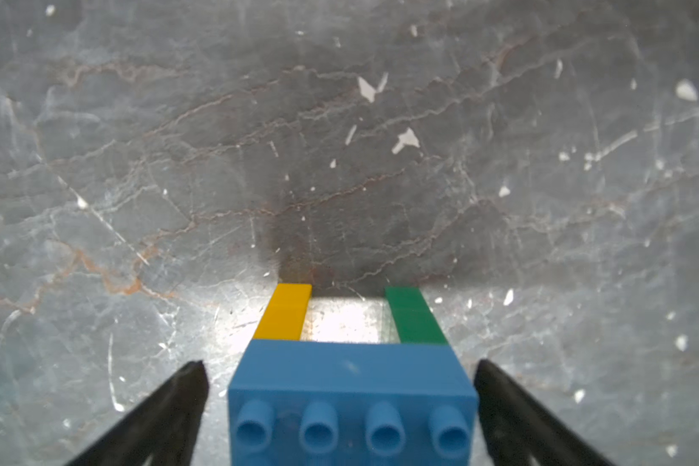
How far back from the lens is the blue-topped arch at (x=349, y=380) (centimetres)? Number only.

7.4

